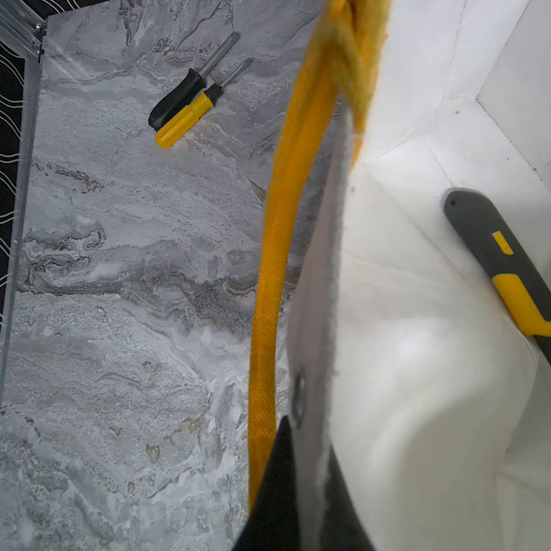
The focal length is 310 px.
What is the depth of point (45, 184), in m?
0.377
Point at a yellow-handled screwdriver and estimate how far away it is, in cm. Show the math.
Location: (191, 113)
Endpoints: (158, 144), (251, 58)
Apparent size = sqrt((251 - 158)**2 + (144 - 58)**2) = 127 px
Actual size ~ 14.0 cm
Distance = focal length * actual size / apparent size = 310 * 14.0 / 127 = 34.2 cm
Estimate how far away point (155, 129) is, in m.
0.349
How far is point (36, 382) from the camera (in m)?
0.326
